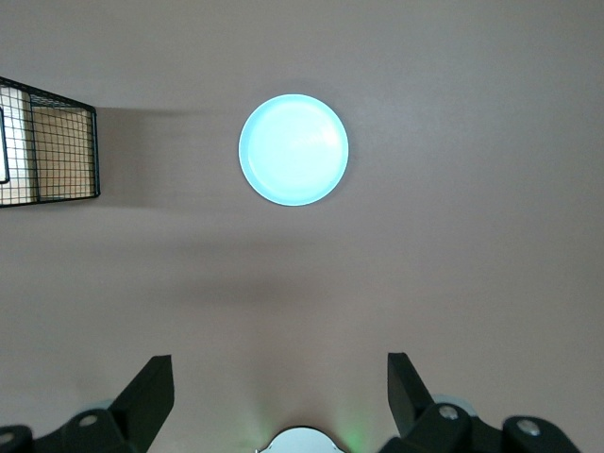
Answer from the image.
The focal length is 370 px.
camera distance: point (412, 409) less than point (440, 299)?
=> yes
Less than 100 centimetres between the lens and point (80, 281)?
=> yes
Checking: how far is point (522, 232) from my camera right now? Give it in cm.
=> 63.4 centimetres
